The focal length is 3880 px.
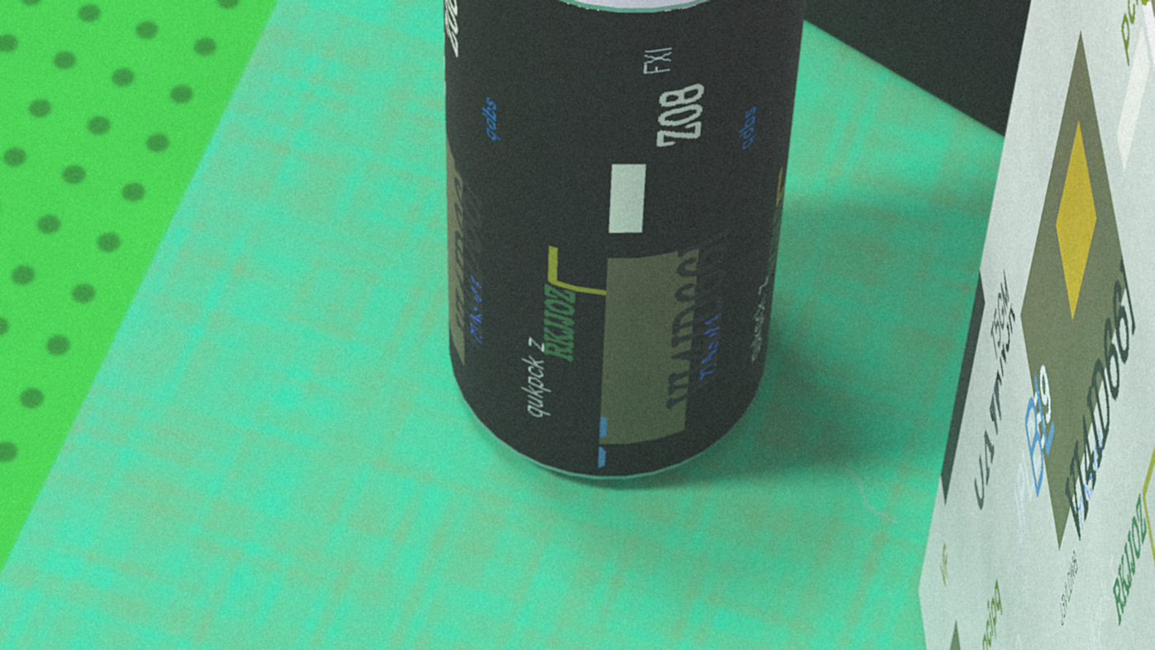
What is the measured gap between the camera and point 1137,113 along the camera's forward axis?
1.426 feet

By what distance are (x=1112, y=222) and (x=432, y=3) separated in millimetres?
259

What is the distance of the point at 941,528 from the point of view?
0.598 m

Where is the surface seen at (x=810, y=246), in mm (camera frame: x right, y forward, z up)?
(40, 664, 14)

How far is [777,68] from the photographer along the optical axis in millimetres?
559

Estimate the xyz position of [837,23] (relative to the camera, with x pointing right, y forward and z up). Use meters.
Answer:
(0.046, 0.684, 0.053)

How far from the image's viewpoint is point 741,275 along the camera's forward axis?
1.962 feet

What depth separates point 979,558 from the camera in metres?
0.563

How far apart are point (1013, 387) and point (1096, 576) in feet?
0.186

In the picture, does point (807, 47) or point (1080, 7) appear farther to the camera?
point (807, 47)

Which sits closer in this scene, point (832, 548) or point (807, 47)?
point (832, 548)

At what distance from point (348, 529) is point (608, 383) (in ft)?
0.177

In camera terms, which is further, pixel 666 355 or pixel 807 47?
pixel 807 47

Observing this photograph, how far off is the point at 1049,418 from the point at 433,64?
21.1 cm

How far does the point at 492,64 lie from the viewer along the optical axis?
0.552 meters

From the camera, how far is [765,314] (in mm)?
623

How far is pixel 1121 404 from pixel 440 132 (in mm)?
244

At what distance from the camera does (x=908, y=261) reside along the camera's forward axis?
66.3cm

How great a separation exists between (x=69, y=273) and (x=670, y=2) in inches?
36.77

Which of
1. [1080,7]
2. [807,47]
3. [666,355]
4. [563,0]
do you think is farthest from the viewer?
[807,47]

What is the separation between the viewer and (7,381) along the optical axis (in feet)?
4.639

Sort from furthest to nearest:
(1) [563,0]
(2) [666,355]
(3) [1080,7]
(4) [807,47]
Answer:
1. (4) [807,47]
2. (2) [666,355]
3. (1) [563,0]
4. (3) [1080,7]

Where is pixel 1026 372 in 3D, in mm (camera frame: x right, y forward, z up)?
(60, 515, -6)
